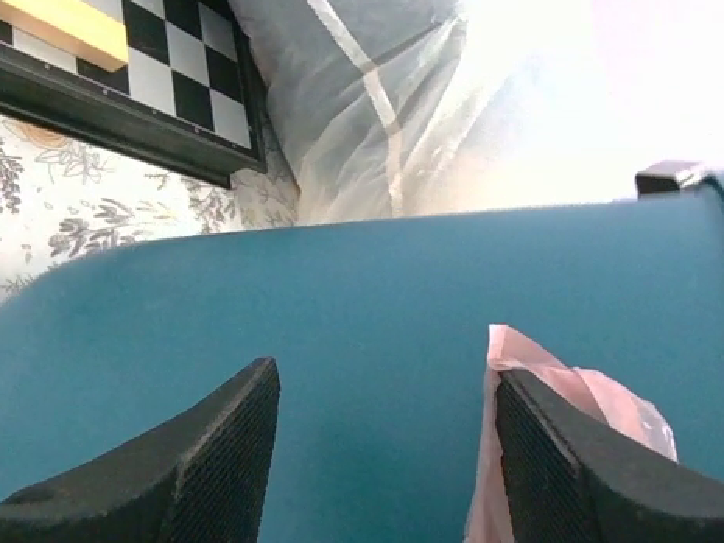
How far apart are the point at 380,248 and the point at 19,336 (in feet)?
0.382

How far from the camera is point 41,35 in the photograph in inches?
13.79

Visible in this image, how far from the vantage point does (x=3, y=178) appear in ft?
1.169

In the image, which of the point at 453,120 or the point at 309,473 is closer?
the point at 309,473

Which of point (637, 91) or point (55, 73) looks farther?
point (637, 91)

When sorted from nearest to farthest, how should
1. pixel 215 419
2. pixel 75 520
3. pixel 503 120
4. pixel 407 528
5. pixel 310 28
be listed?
pixel 75 520 < pixel 215 419 < pixel 407 528 < pixel 310 28 < pixel 503 120

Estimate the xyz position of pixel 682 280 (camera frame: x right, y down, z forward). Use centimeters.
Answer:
(7.9, 0.2, 16.0)

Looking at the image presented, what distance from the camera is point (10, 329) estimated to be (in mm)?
218

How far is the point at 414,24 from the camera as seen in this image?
43.6 centimetres

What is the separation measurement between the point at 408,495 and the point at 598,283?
7.1 centimetres

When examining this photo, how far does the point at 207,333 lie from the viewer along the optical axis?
0.625 ft

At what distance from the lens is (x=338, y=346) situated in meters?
0.174

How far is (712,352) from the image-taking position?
14.6 centimetres

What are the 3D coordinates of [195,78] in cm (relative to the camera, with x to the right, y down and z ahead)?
(-11.1, -13.0, 45.8)

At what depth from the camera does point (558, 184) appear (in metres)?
0.480

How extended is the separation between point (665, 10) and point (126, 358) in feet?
2.476

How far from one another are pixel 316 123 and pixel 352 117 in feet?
0.110

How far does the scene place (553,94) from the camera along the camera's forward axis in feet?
1.606

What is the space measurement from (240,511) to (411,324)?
0.074m

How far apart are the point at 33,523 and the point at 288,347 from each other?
0.128 meters

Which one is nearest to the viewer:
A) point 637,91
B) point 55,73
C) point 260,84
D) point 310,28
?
point 55,73

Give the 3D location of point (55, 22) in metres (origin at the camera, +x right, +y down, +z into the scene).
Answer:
(-0.155, -0.126, 0.347)

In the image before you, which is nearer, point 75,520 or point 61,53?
point 75,520
